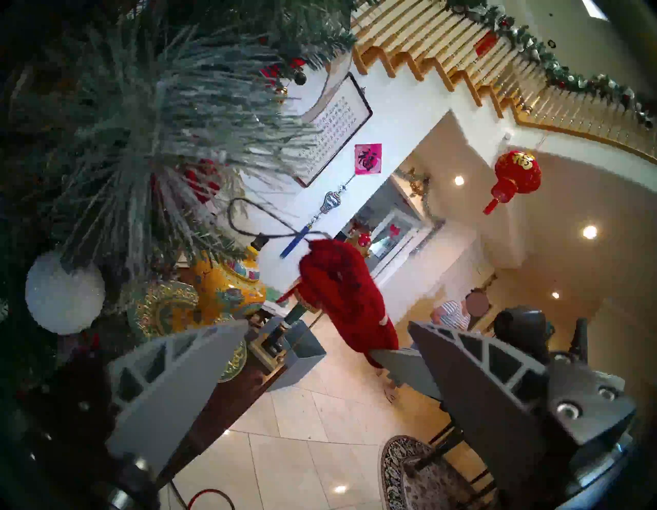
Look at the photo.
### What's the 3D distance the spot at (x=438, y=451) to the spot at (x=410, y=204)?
Best guess: 3.10 metres.

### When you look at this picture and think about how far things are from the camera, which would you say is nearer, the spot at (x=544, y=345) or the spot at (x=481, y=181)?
The spot at (x=544, y=345), I think.

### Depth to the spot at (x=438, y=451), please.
The depth is 1.64 metres.

